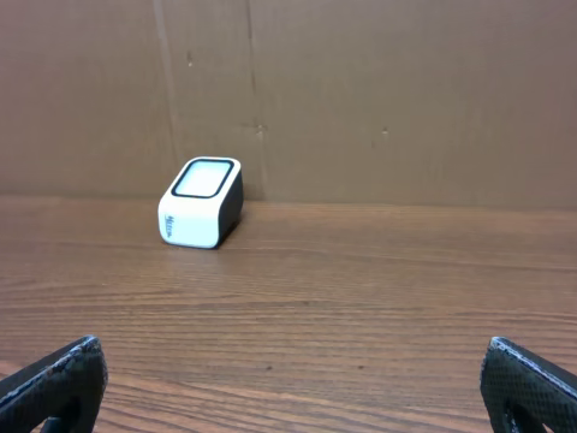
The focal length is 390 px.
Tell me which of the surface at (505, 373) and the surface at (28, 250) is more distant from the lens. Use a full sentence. Between the surface at (505, 373) and the surface at (28, 250), the more distant from the lens is the surface at (28, 250).
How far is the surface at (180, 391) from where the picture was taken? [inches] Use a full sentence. The surface at (180, 391) has a depth from the camera of 12.4 inches.
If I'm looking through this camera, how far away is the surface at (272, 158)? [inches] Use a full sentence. Looking through the camera, the surface at (272, 158) is about 25.0 inches away.
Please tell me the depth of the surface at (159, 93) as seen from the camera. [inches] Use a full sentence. The picture puts the surface at (159, 93) at a depth of 24.6 inches.
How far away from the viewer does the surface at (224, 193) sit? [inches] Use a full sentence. The surface at (224, 193) has a depth from the camera of 20.5 inches.
